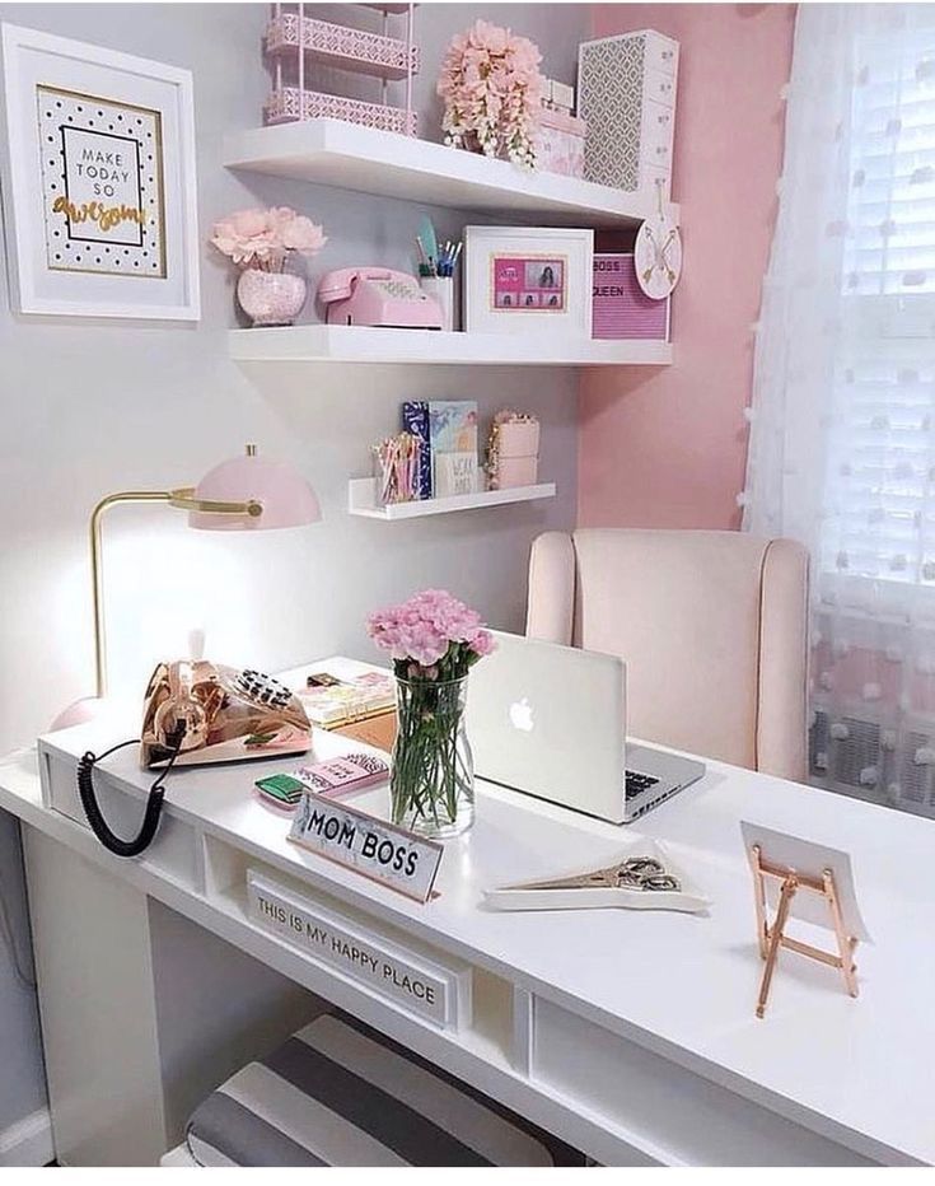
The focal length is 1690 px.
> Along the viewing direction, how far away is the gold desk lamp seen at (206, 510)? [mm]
2295 mm.
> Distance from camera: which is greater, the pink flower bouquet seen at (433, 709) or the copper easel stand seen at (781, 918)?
The pink flower bouquet.
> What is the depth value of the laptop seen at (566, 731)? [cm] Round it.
213 cm.
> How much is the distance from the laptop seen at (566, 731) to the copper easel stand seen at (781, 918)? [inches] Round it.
19 in.
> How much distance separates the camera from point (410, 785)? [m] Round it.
2.04 m.
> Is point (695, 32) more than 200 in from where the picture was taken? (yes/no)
No.
